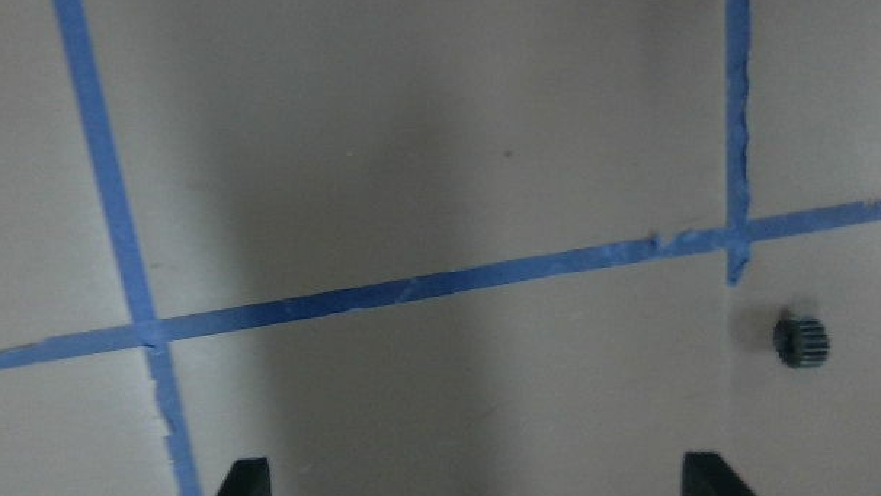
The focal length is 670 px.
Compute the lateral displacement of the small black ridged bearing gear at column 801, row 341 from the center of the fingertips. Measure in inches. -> 5.8 inches right.
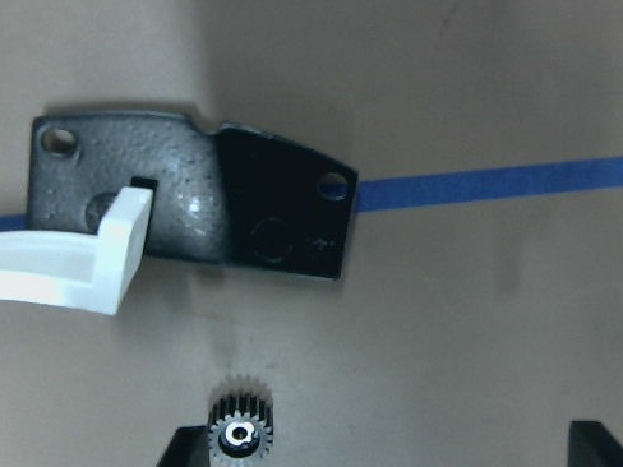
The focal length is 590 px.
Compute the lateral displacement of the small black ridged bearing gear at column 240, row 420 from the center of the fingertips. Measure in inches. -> 1.9 inches left.
